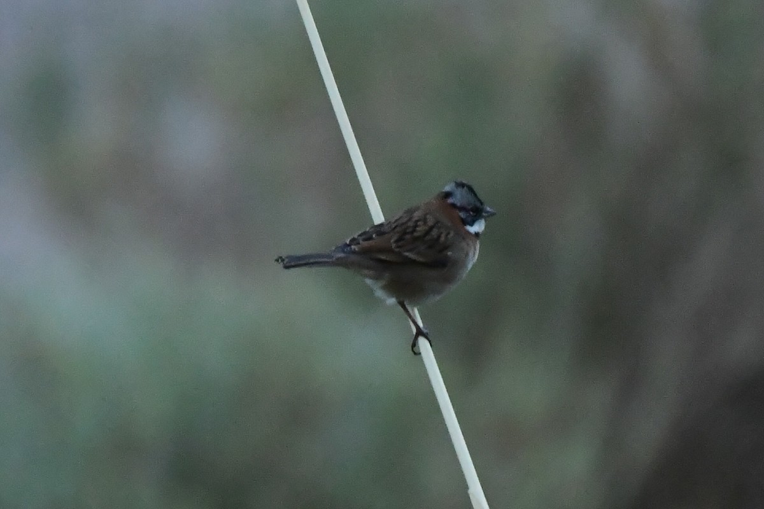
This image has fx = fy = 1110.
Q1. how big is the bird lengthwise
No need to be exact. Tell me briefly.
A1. Approximately 13 cm.

